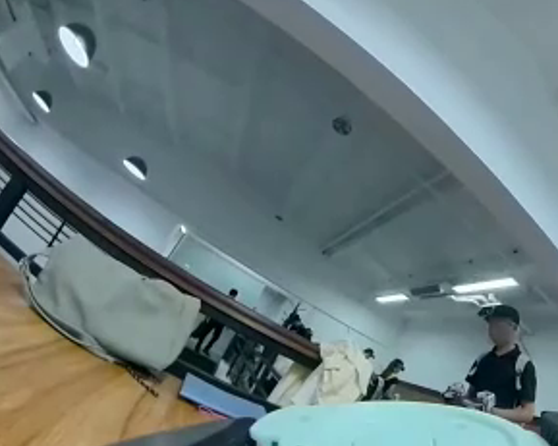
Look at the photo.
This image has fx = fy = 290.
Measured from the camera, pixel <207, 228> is five hundred sixty-two centimetres away.
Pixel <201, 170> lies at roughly five hundred eighty-one centimetres from the camera.
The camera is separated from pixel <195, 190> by five hundred seventy-two centimetres.
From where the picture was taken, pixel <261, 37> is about three hundred eighteen centimetres away.
